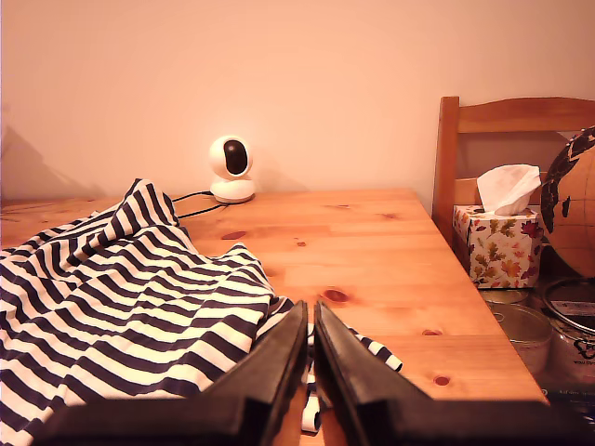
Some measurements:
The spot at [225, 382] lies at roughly 8.4 centimetres from the camera.
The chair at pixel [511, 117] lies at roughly 75.4 centimetres from the camera.
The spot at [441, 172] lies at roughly 79.8 centimetres from the camera.
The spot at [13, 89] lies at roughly 82.3 centimetres from the camera.
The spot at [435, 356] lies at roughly 37.5 centimetres from the camera.
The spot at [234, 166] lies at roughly 77.4 centimetres from the camera.
